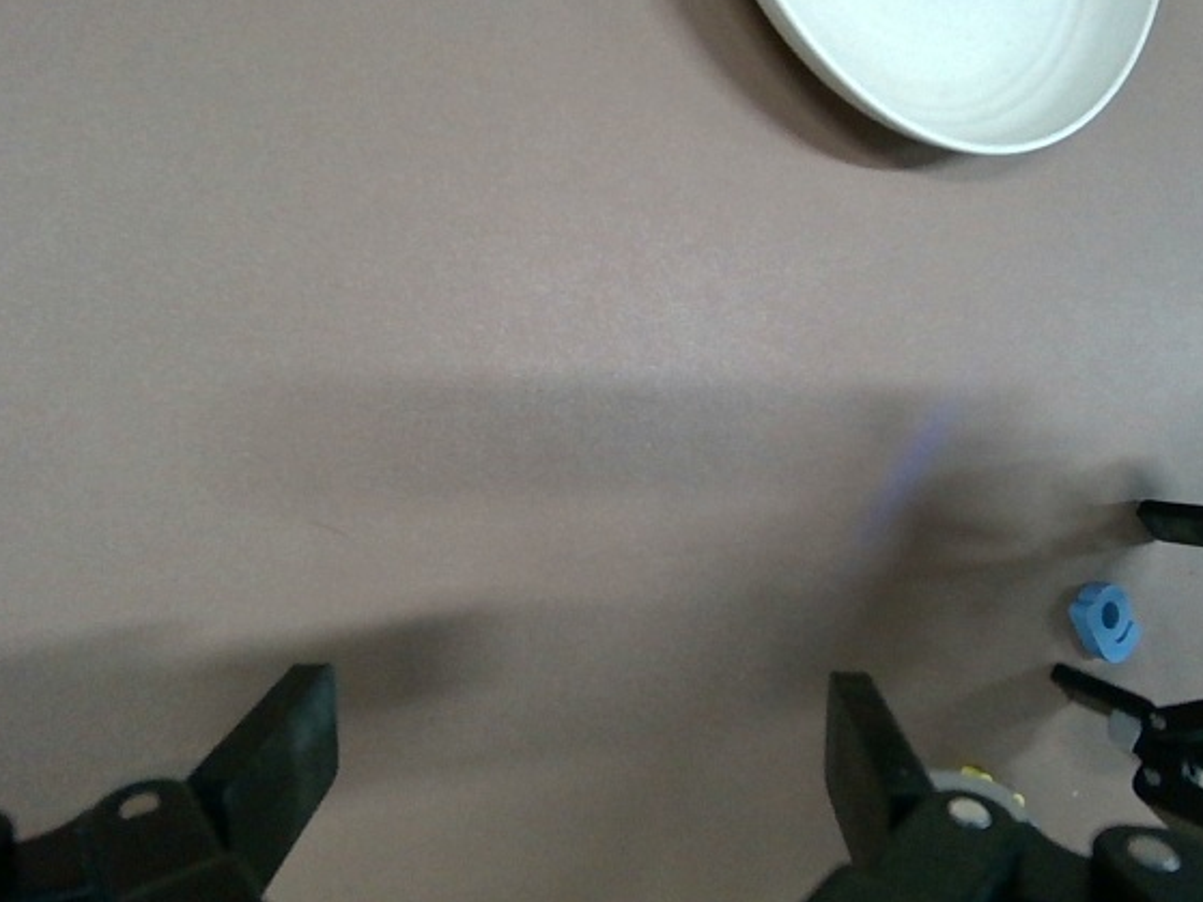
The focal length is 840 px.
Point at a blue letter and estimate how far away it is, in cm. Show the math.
Position in the image: (1107, 616)
Edge pixels: (1089, 583), (1119, 662)
Span in pixels = sqrt((1119 - 1089)**2 + (662 - 583)**2) = 85 px
Physical span ~ 3.5 cm
Depth = focal length * physical span / span in pixels = 840 * 3.5 / 85 = 34.6 cm
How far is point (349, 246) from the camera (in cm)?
20.3
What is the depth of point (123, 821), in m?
0.100
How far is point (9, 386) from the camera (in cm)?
17.3
